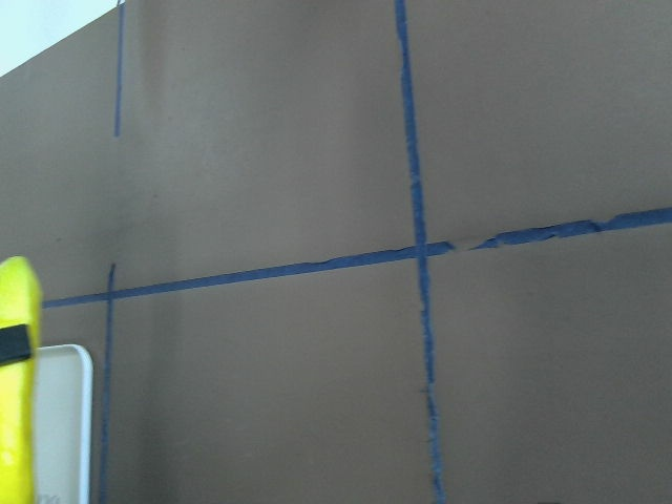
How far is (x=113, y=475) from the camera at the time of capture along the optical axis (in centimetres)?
54.4

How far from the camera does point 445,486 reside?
0.36 meters

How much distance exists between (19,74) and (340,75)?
0.63 m

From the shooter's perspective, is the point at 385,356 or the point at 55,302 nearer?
the point at 385,356

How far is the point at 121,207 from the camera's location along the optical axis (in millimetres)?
603

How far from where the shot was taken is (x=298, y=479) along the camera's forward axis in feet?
1.39

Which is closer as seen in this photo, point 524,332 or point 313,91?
point 524,332

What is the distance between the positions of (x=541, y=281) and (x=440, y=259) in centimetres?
7.6

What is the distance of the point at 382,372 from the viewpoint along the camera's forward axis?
398 millimetres

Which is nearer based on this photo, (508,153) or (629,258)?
(629,258)

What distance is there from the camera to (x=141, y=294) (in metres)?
0.56

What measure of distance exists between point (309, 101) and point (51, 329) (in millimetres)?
462

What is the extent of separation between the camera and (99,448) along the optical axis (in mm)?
561

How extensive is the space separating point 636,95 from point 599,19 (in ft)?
0.22

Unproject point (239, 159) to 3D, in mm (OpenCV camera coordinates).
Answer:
(-103, -96, 511)

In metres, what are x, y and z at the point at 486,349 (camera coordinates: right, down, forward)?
(0.111, 0.073, 0.360)

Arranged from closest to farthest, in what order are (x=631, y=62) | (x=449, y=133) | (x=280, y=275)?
1. (x=631, y=62)
2. (x=449, y=133)
3. (x=280, y=275)

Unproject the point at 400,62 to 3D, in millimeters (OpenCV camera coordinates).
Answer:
(56, -166, 429)

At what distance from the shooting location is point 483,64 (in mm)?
390

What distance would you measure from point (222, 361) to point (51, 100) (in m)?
0.52

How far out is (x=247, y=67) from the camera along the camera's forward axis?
524 mm

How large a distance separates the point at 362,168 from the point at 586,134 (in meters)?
0.18

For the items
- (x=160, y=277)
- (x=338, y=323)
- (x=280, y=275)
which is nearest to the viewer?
(x=338, y=323)
